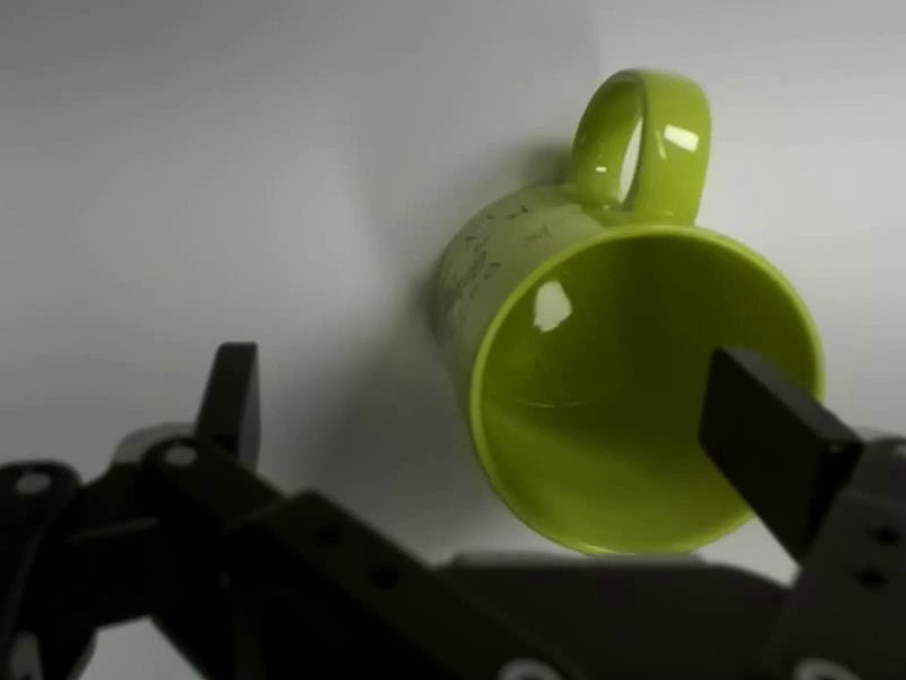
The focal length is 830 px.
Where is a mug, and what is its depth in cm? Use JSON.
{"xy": [610, 379], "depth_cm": 29.0}
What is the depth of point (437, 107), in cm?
28.0
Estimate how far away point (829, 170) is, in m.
0.282
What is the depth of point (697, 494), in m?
0.225
